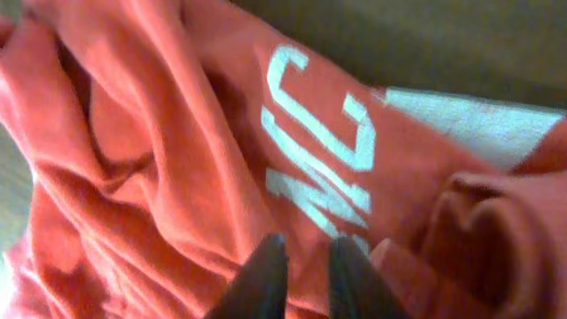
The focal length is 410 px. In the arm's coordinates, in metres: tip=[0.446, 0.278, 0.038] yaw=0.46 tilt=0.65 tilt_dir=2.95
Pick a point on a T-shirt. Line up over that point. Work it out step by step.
T-shirt: pixel (204, 142)
Where the gripper would land: (345, 228)
Offset right in the image ≈ -0.045 m
Offset up in the image ≈ 0.021 m
Image right, in the arm's axes = (cos(yaw), sin(yaw)) = (cos(0.46), sin(0.46)) = (0.896, 0.444)
Image up, in the arm's axes = (-sin(yaw), cos(yaw)) = (-0.444, 0.896)
Move = offset right × image right + offset up × image up = -0.045 × (0.896, 0.444) + 0.021 × (-0.444, 0.896) = (-0.050, -0.001) m
New position = tip + move = (0.446, 0.278) + (-0.050, -0.001) = (0.396, 0.277) m
Distance to move = √((-0.050)² + (-0.001)²) = 0.050 m
Lined up before moving (within 0.02 m)? 0.050 ≥ 0.02, so no
